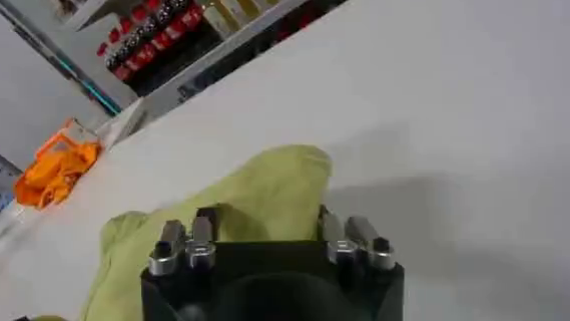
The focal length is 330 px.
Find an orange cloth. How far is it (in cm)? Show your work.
Location: (54, 173)
Opposite edges: (26, 204), (86, 143)
Span in pixels = √((86 − 26)² + (204 − 143)²) = 86 px
True span ≈ 20.9 cm
Distance = focal length × true span ÷ span in pixels = 330 × 20.9 ÷ 86 = 80.2 cm
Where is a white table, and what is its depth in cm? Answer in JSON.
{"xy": [430, 102], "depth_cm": 23.9}
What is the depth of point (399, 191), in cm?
20.5
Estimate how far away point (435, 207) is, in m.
0.183
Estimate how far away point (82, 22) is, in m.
1.129
